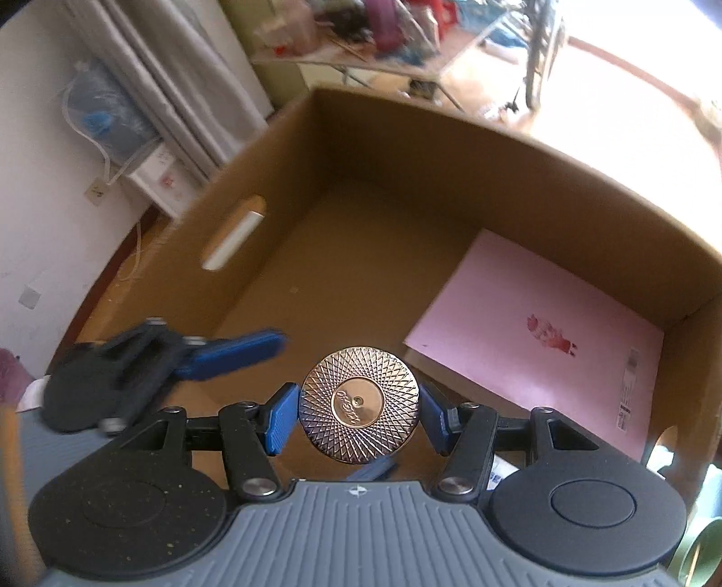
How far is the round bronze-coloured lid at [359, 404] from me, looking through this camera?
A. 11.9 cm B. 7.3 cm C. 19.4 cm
A.
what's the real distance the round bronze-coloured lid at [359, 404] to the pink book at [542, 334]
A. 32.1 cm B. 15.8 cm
B.
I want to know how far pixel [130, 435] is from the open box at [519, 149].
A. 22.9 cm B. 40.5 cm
A.
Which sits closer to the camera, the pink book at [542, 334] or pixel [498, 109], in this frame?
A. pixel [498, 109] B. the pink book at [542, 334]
B.
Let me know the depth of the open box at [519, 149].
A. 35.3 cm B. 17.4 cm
B.
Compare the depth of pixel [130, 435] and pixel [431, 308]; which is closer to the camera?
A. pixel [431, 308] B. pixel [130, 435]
B.
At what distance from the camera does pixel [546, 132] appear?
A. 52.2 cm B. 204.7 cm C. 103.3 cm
C.
